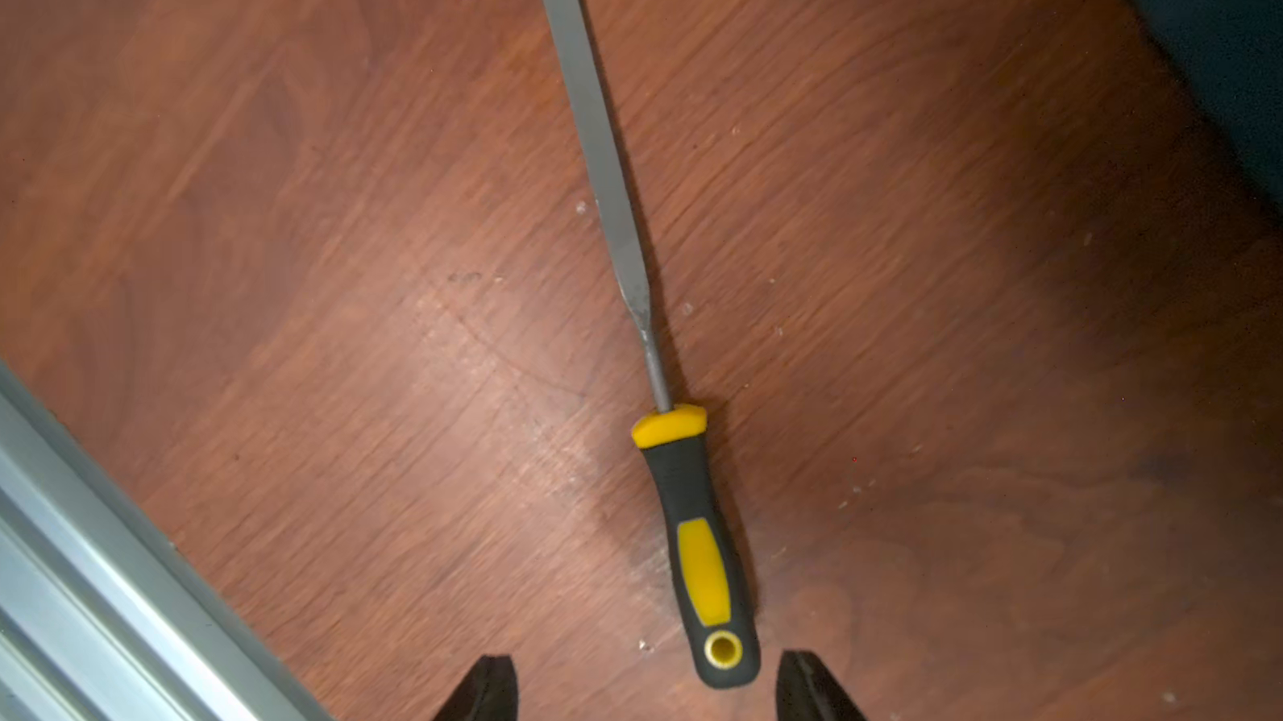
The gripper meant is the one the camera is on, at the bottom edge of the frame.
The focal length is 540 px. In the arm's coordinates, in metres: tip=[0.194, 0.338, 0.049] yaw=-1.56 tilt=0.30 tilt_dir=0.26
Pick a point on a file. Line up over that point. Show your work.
File: pixel (690, 525)
Going straight down, the gripper lands at: (669, 588)
Offset right in the image ≈ 0.005 m
Offset up in the image ≈ 0.014 m
Image right, in the arm's axes = (cos(yaw), sin(yaw)) = (cos(-1.56), sin(-1.56)) = (0.011, -1.000)
Image up, in the arm's axes = (-sin(yaw), cos(yaw)) = (1.000, 0.011)
Move = offset right · image right + offset up · image up = 0.005 · (0.011, -1.000) + 0.014 · (1.000, 0.011) = (0.014, -0.005) m
Target = tip + move = (0.194, 0.338) + (0.014, -0.005) = (0.208, 0.333) m
Distance to move = √(0.014² + (-0.005)²) = 0.015 m
Lined up before the move (within 0.02 m)? 0.015 < 0.02, so yes
